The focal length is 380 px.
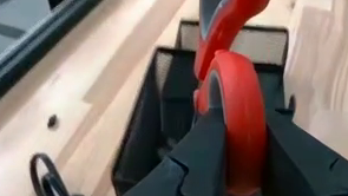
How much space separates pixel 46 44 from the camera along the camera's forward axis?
0.413 metres

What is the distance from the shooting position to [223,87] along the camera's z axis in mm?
102

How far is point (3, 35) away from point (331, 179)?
198.2 centimetres

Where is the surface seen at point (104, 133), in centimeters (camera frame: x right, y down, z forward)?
(-5.9, 3.0, 33.9)

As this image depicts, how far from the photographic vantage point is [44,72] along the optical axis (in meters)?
0.396

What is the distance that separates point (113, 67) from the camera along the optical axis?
0.396 metres

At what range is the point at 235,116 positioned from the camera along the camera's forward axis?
94mm

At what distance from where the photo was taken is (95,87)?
0.378m

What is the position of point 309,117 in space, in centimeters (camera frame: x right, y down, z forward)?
(12.4, 1.8, 34.1)

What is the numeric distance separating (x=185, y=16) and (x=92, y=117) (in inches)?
7.02

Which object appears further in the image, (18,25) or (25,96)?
(18,25)

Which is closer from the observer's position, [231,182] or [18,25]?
[231,182]

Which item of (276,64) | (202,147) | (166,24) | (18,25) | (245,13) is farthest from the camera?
(18,25)

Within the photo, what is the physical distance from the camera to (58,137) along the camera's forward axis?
33.8 cm

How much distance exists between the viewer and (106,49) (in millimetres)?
417

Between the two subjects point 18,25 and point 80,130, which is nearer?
point 80,130

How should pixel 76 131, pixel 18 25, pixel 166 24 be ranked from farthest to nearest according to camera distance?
pixel 18 25 > pixel 166 24 > pixel 76 131

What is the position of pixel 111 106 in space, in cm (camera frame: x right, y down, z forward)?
(-5.6, 0.7, 36.0)

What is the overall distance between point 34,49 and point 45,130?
9.9cm

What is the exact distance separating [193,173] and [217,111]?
36 mm

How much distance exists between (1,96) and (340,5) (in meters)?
0.402

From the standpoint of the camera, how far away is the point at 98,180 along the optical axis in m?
0.308

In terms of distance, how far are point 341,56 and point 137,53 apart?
22.1 cm
